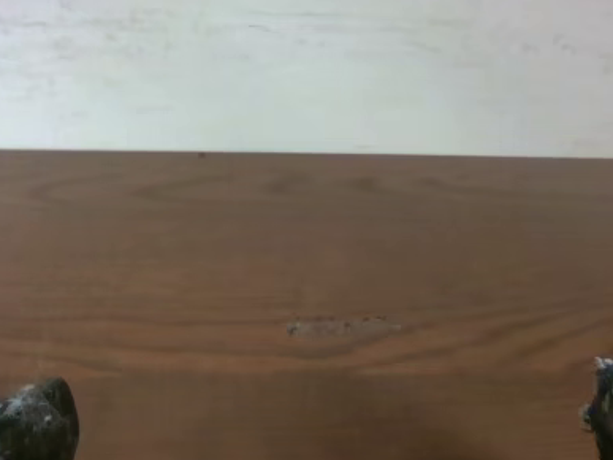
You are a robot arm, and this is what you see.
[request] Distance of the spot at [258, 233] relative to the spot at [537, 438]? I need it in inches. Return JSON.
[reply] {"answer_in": 10.7}
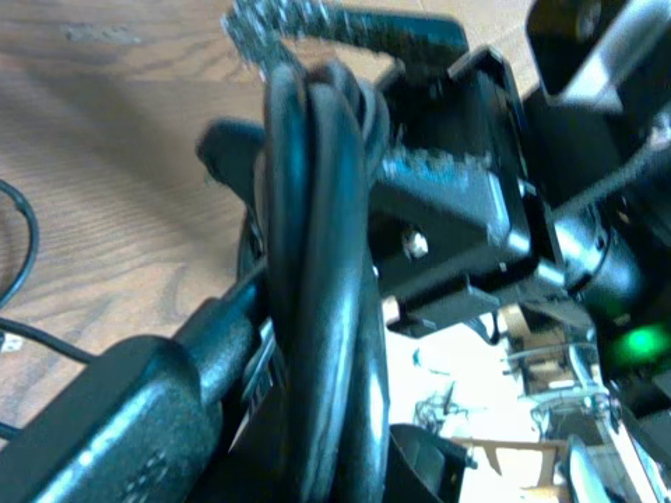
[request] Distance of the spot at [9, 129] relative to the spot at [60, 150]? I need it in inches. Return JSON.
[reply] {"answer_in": 1.4}
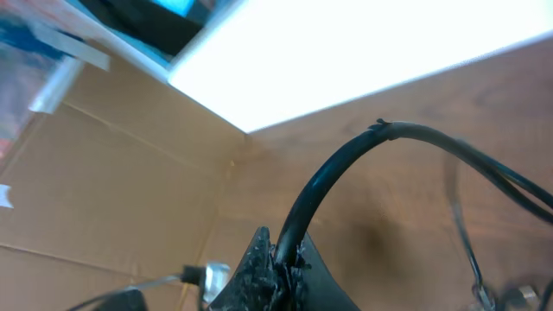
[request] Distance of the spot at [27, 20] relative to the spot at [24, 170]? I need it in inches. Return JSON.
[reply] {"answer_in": 17.2}
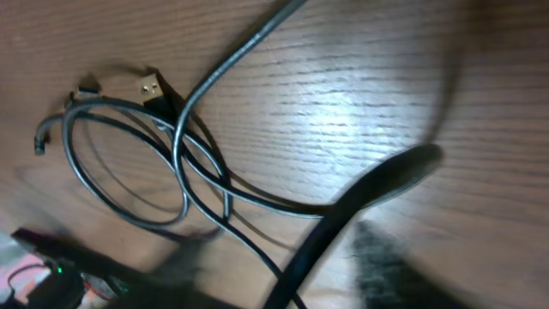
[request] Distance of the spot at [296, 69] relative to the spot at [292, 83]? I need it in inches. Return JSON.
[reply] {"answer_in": 0.3}
